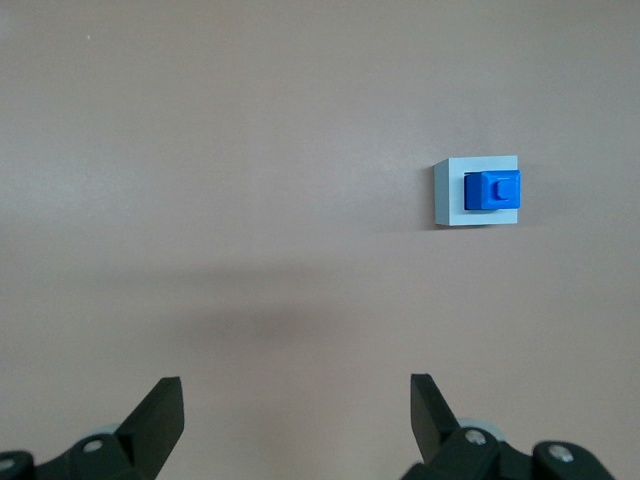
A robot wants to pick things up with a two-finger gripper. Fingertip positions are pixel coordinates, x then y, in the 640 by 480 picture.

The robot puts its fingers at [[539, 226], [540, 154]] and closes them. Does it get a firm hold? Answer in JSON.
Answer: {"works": false, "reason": "misses"}

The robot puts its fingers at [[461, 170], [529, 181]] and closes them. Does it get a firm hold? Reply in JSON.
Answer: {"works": true}

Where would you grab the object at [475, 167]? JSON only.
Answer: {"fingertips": [[493, 226], [494, 153]]}

